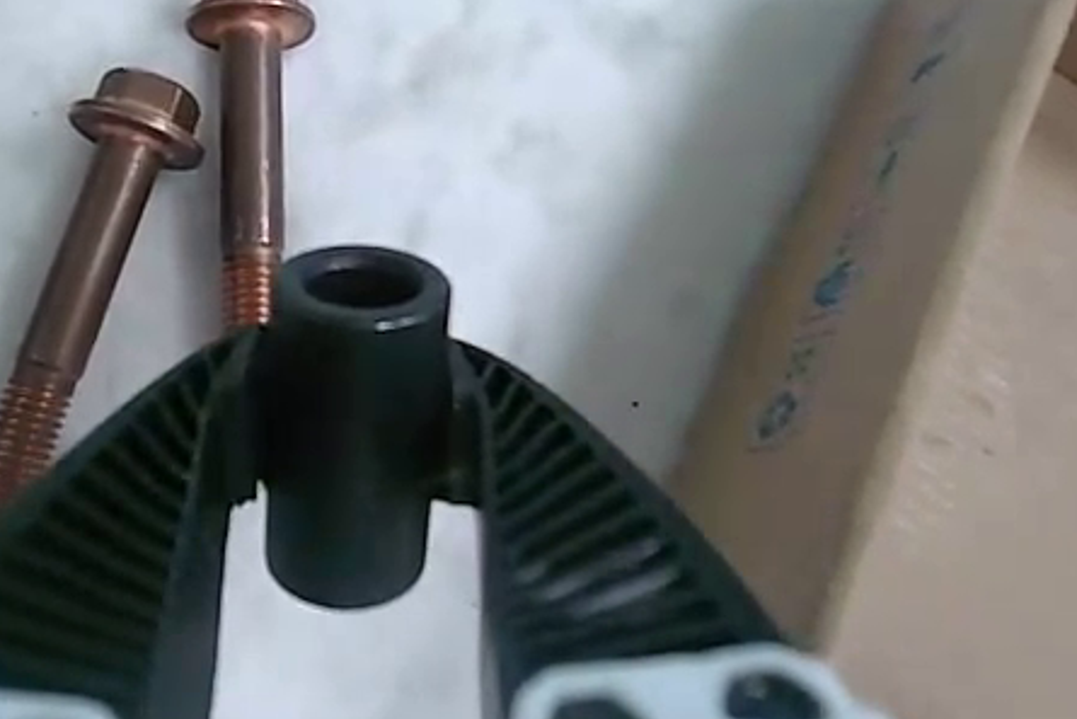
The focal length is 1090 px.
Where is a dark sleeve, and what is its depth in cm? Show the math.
Location: (352, 495)
Endpoints: (354, 245), (354, 608)
Apparent size = 608 - 245 = 363 px
Actual size: about 4.3 cm
Depth = focal length * actual size / apparent size = 1090 * 4.3 / 363 = 12.9 cm
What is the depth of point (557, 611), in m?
0.09
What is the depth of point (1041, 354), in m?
0.23
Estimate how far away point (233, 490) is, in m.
0.12
